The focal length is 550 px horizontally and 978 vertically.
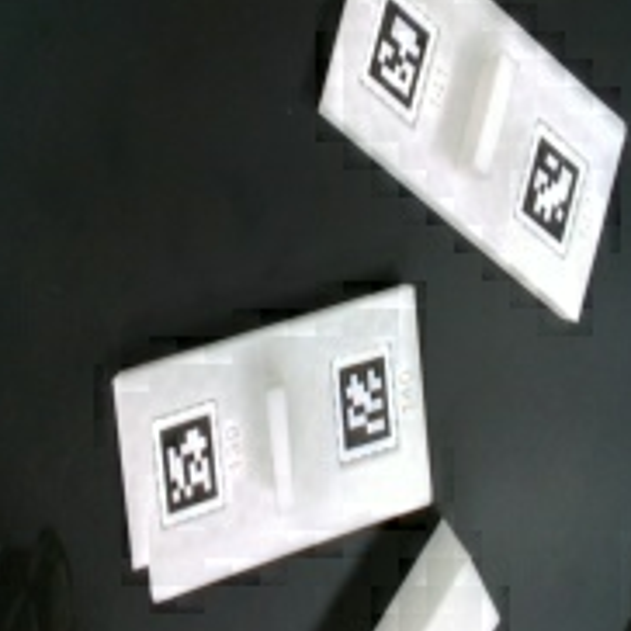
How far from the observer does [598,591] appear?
0.260m

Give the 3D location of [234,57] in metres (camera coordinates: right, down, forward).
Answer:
(-0.034, -0.061, 0.231)

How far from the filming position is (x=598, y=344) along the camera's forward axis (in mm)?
255

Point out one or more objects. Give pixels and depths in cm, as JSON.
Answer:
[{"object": "tagged panel", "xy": [275, 435], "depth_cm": 20.9}]

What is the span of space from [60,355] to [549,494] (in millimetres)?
219

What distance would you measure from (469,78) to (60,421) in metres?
0.189

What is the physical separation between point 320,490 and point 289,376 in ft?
0.099

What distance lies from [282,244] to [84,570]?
11.3 centimetres

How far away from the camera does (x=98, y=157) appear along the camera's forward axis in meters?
0.226

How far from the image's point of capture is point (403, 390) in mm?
231

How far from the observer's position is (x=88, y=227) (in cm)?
22.7

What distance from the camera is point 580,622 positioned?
259mm

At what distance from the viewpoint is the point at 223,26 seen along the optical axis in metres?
0.230

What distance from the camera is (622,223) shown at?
25.4cm

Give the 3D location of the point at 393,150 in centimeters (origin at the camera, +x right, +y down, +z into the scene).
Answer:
(3.3, -3.9, 22.8)
